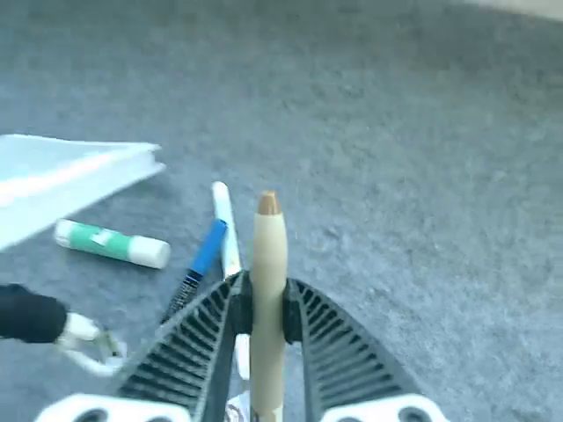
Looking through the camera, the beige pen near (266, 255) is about 121 mm away.
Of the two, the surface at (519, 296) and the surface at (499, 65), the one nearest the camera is the surface at (519, 296).
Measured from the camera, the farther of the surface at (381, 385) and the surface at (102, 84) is the surface at (102, 84).
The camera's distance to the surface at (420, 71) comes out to 349 mm.
